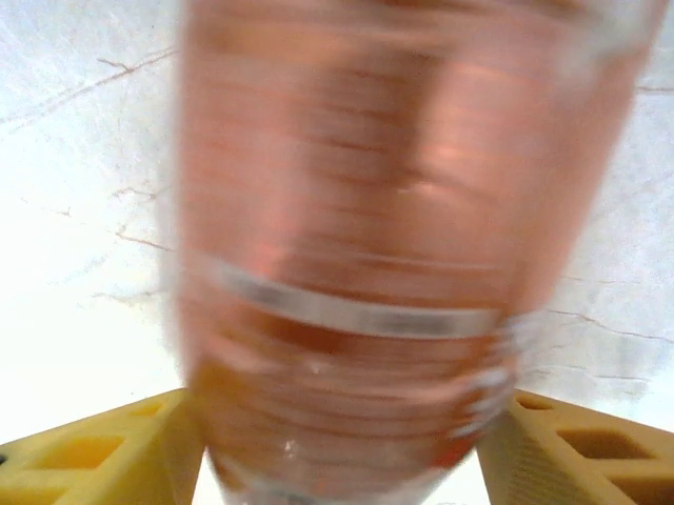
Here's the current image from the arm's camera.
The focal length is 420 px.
Estimate how far the blurred brown bottle located at (348, 242) lies from the surface at (275, 158) in the physical scene. Give it in cm. Round it. Number only.
Answer:
2
The blurred brown bottle located at (348, 242) is how far from the camera, in cm? Round it. Number only.
Answer:
8
Depth of the surface at (252, 376) from the viewer, in cm? Round it. Number only.
Answer:
8
is the surface at (275, 158) further away than 20 cm from cam
Answer:
No.
i need the depth for the surface at (25, 69)
Give it in cm. Round it. Number only.
Answer:
10
I want to know how far the surface at (512, 308) is from the camera. Give it in cm. Round it. Number only.
Answer:
9
